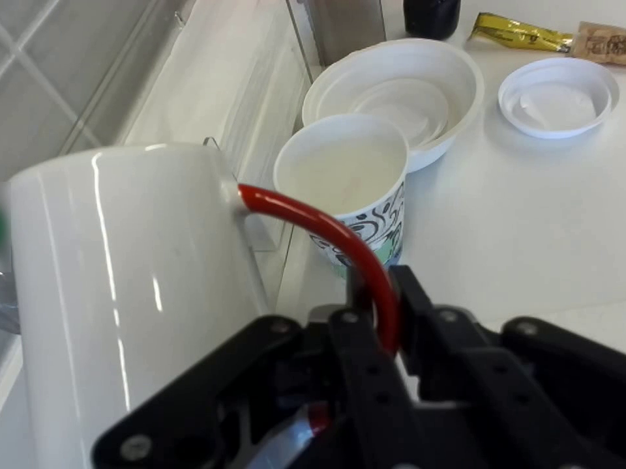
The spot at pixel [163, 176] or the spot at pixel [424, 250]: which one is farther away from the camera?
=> the spot at pixel [424, 250]
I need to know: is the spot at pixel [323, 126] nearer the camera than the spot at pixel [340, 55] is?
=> yes
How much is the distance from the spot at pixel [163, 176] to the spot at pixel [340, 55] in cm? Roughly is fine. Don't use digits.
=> forty-seven centimetres
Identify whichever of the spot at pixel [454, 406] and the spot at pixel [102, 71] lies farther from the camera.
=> the spot at pixel [102, 71]
